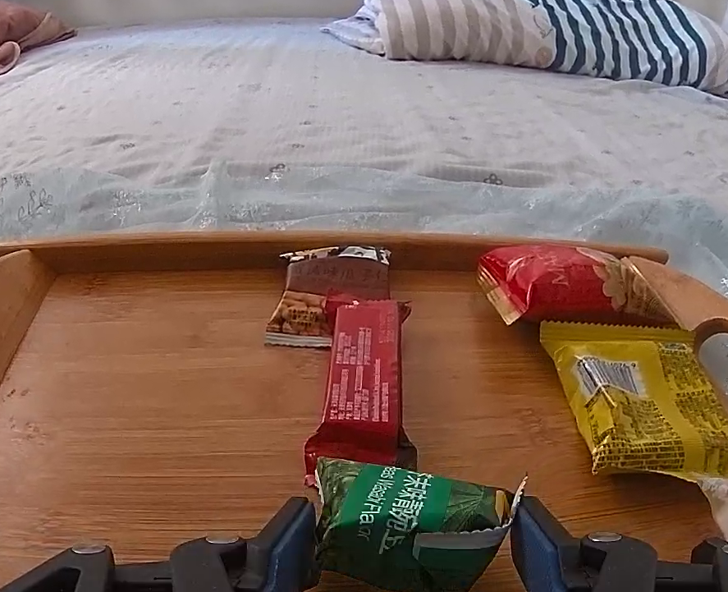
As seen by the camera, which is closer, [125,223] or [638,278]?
[638,278]

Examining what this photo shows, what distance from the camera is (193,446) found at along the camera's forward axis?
0.658ft

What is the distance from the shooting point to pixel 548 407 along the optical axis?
0.227 metres

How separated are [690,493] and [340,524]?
0.137m

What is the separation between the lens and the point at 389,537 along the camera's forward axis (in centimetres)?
13.2

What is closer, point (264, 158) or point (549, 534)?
point (549, 534)

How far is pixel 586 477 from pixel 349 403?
3.42 inches

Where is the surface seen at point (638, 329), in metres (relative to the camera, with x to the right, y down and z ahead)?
(0.119, 0.013, 0.248)

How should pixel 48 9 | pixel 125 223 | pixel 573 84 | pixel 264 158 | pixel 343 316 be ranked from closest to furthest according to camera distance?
1. pixel 343 316
2. pixel 125 223
3. pixel 264 158
4. pixel 573 84
5. pixel 48 9

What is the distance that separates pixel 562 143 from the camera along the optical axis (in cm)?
61.1

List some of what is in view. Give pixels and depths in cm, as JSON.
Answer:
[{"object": "bed", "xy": [340, 117], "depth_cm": 60.9}, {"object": "brown bar", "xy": [331, 293], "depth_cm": 26.4}, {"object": "red bar", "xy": [364, 387], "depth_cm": 20.8}, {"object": "green pack", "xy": [409, 531], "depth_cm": 13.1}]

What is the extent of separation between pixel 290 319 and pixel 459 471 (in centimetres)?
9.8

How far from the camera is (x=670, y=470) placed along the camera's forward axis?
7.44 inches

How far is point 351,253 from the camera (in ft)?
0.941

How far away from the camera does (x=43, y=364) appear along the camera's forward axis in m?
0.232

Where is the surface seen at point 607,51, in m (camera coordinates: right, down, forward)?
(0.458, -0.487, 1.057)

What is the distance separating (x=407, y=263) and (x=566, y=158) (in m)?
0.316

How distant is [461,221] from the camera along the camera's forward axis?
38.0cm
